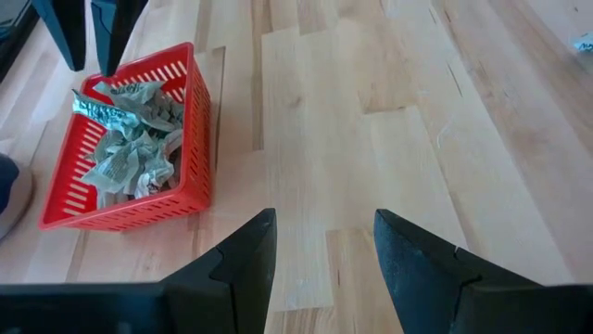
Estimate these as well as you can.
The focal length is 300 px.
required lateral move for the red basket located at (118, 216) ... left
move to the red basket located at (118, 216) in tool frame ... 5.4 inches left; 1.8 inches down; 3.5 inches forward
